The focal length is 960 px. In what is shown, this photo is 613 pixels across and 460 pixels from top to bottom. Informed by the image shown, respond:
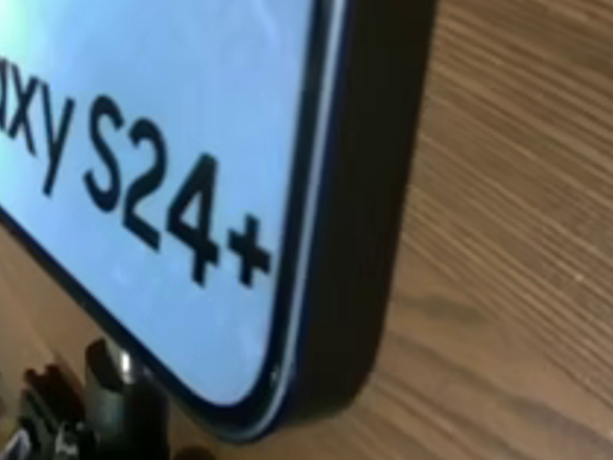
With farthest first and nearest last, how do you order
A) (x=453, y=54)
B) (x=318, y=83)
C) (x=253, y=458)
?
(x=253, y=458) → (x=453, y=54) → (x=318, y=83)

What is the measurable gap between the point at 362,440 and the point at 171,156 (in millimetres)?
295

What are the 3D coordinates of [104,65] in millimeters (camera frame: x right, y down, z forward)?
(-15, -12, 70)

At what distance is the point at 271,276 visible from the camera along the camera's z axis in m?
0.057

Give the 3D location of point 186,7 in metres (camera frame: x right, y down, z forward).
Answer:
(-0.008, -0.014, 0.060)

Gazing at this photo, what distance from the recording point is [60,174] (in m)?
0.078

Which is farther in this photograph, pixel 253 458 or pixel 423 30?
pixel 253 458

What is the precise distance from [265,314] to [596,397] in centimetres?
23.3

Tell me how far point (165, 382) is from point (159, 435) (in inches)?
0.81

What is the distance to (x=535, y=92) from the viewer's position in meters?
0.276

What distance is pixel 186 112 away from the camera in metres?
0.062

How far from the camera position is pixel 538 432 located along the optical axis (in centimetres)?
29.0

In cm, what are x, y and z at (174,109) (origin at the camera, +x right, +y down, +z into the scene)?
(-0.9, -0.8, 6.3)

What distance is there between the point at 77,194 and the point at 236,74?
0.024 metres

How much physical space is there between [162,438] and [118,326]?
0.061 ft

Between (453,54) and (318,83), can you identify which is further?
(453,54)

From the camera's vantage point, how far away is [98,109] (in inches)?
2.79

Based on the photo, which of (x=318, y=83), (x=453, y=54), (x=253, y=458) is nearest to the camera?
(x=318, y=83)

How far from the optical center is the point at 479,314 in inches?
11.81

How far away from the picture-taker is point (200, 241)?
0.062 meters

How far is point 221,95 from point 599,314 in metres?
0.229

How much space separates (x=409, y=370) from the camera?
32.5 cm
